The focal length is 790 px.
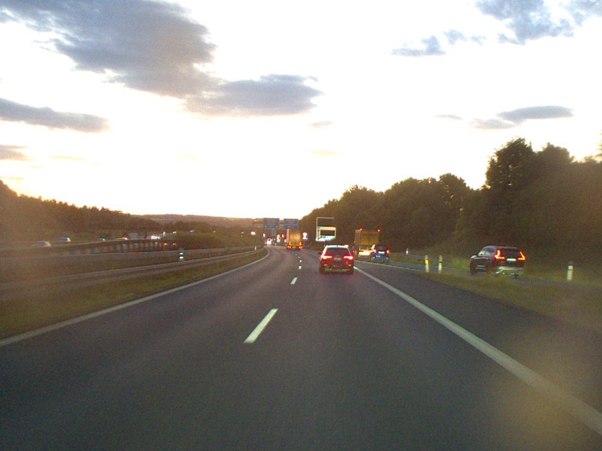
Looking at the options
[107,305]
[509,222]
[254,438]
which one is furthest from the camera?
[509,222]

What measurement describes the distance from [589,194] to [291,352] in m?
45.6

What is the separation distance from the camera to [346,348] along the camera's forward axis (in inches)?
453

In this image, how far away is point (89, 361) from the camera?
10280 millimetres

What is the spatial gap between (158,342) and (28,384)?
3593 mm

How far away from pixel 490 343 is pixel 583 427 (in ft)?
18.5

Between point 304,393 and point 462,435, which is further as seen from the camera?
point 304,393

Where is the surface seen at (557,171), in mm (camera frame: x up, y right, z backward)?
(4084, 20202, -61004)

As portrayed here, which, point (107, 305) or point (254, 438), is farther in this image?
point (107, 305)

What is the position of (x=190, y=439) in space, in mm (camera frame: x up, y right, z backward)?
(-1592, -858, -6181)

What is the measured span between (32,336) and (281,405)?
6965 millimetres

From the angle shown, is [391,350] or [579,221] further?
[579,221]

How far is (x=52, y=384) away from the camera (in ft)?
28.4

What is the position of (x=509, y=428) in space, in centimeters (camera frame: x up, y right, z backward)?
(-163, 176, -650)

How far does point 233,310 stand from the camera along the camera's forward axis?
1803 centimetres

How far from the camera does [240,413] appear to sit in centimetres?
717

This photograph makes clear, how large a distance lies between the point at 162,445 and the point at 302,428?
118cm

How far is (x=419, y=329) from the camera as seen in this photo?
14168mm

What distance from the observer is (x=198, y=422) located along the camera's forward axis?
678 centimetres

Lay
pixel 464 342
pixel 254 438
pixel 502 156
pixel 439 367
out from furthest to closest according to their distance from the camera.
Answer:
pixel 502 156, pixel 464 342, pixel 439 367, pixel 254 438

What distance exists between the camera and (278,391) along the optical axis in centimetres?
820

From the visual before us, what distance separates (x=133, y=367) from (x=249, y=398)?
2.39 meters

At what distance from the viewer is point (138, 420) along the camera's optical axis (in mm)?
6976
